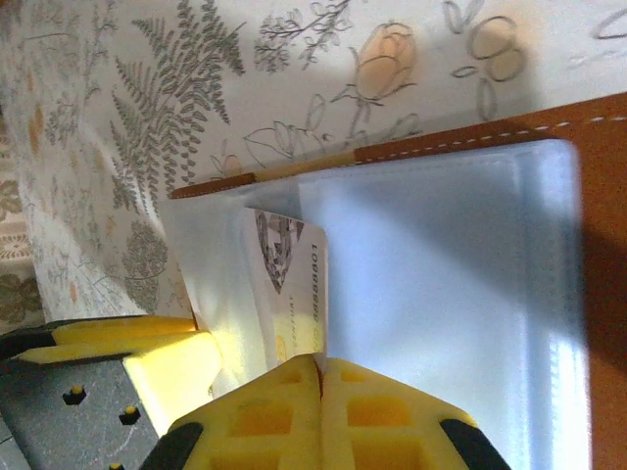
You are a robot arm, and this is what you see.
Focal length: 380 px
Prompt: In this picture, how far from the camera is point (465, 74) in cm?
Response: 8.1

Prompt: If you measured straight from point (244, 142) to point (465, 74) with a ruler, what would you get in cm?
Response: 8.1

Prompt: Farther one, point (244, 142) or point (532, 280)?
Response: point (244, 142)

